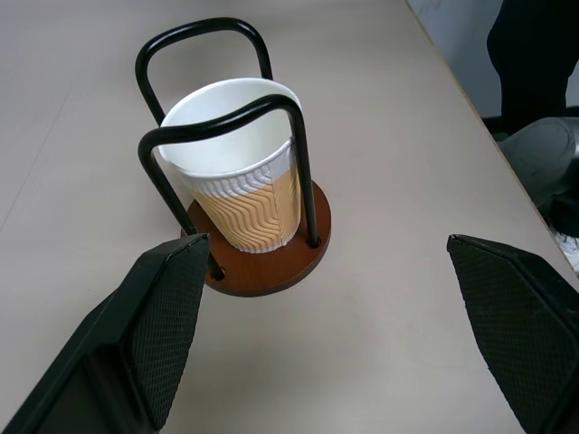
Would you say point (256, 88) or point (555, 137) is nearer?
point (256, 88)

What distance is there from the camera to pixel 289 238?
0.21 meters

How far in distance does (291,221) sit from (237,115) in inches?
3.61

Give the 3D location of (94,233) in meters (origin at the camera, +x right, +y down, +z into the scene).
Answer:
(-0.146, 0.011, 0.266)

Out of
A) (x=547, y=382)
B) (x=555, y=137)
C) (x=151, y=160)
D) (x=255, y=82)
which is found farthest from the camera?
(x=555, y=137)

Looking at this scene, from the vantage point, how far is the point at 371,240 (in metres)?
0.24

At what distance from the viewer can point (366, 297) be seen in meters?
0.22

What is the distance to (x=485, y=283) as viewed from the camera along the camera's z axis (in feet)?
0.28

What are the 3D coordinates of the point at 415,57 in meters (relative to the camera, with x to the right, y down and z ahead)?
(0.124, -0.159, 0.349)

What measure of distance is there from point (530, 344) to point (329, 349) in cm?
15.1

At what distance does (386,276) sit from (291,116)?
131mm

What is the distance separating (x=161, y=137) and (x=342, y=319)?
0.15 meters

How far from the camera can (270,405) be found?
193 millimetres

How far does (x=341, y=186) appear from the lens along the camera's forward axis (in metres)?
0.27

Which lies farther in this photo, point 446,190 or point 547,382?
point 446,190

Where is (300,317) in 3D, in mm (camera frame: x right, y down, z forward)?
(7, 61, 221)

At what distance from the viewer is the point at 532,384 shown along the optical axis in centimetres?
6.8

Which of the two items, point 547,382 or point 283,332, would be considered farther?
point 283,332

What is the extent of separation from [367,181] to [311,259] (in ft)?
0.30

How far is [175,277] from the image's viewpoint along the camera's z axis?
7.8cm

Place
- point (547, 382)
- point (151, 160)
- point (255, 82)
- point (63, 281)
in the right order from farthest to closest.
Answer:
1. point (63, 281)
2. point (255, 82)
3. point (151, 160)
4. point (547, 382)

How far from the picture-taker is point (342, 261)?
237 mm

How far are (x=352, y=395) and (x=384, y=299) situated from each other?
0.06 metres
